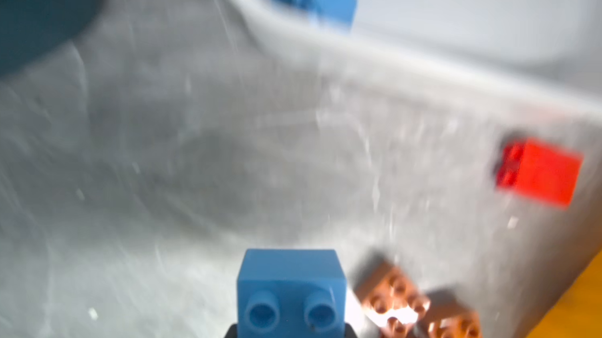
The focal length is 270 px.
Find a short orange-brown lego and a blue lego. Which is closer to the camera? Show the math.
Short orange-brown lego: at (395, 303), depth ≈ 16.2 cm
Blue lego: at (290, 283), depth ≈ 7.4 cm
Compare the depths: 7.4 < 16.2
Answer: blue lego
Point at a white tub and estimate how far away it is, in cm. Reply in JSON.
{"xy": [550, 28], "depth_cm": 18.1}
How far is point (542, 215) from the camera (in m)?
0.184
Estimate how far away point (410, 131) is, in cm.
18.1
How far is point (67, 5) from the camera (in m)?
0.148
